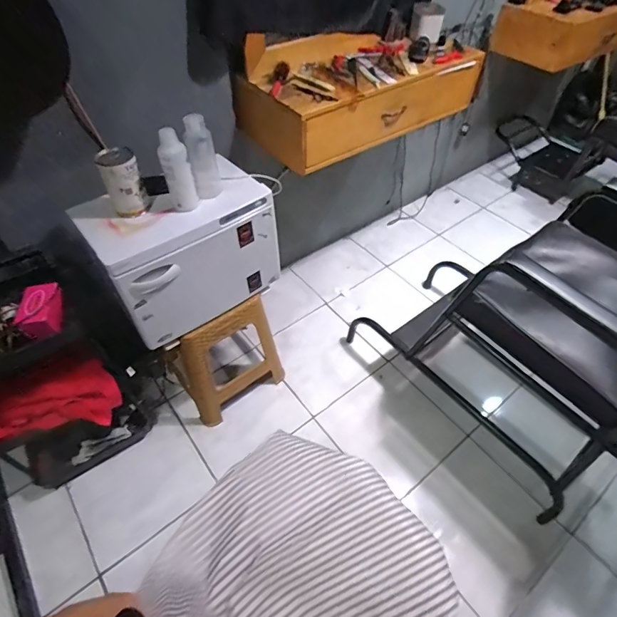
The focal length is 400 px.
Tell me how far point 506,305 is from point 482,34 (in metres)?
1.462

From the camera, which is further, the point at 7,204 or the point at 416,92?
the point at 416,92

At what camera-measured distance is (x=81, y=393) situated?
1.090 meters

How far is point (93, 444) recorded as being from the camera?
1256mm

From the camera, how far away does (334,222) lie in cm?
212.4

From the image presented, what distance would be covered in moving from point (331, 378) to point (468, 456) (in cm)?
57.3

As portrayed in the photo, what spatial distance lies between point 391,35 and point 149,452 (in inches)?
66.35

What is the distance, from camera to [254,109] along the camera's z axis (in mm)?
1348

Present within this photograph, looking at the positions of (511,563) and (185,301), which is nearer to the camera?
(185,301)

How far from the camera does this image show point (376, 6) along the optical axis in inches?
51.98

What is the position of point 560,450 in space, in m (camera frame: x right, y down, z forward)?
(0.817, 0.461, 1.290)

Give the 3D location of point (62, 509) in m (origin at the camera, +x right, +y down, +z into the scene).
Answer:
(-0.782, 0.639, 1.263)

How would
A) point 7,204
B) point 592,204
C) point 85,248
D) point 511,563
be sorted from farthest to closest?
point 592,204 > point 511,563 > point 85,248 > point 7,204

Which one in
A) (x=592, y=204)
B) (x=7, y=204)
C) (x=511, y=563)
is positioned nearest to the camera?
(x=7, y=204)

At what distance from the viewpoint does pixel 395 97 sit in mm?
1219

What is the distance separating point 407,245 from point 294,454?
55.32 inches

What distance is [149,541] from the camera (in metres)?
1.220

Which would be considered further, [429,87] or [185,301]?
[429,87]

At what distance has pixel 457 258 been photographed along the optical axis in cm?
207.2

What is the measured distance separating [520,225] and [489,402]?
1086 millimetres

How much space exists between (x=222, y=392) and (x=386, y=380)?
24.80 inches

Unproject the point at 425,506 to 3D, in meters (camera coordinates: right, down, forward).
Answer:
(0.377, 0.639, 1.280)

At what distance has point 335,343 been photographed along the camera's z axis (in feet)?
5.661
